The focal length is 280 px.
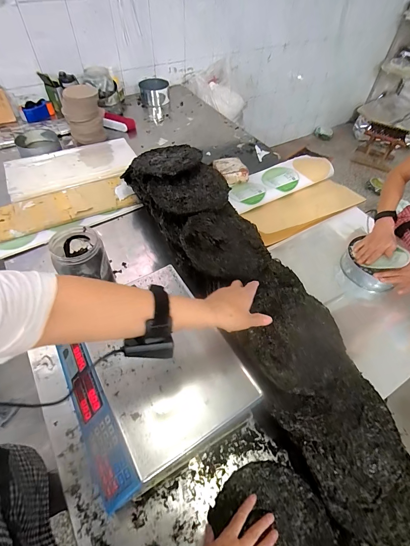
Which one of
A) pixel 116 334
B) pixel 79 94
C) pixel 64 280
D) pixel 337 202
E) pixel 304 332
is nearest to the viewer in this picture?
pixel 64 280

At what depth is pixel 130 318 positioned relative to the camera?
0.348 m

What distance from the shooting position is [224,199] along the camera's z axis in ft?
2.265

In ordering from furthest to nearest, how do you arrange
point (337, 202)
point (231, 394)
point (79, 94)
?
point (79, 94) > point (337, 202) > point (231, 394)

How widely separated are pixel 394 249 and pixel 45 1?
169.2cm

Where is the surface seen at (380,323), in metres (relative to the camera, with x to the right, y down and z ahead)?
(0.704, 0.203, 1.138)

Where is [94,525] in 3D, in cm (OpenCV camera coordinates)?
(-20.2, 46.3, 52.9)

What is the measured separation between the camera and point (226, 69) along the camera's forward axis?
1.974 m

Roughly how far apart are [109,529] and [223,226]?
62.7 centimetres

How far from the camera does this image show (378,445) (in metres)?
0.532

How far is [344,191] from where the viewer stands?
112.8 cm

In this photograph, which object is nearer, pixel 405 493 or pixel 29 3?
pixel 405 493

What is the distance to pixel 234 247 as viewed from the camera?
0.613 meters

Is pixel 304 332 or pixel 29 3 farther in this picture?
pixel 29 3

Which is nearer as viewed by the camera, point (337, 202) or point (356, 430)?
point (356, 430)

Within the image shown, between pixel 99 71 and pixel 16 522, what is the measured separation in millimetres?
1677

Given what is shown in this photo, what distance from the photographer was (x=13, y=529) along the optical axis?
0.491 meters

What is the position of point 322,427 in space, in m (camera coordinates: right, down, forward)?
(0.208, 0.275, 0.507)

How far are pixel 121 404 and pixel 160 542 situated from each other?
10.70 inches

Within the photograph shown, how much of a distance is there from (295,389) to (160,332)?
0.926 ft

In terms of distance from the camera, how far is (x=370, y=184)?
2405 millimetres

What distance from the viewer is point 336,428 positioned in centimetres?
51.3

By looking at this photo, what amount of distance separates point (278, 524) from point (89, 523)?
343 mm
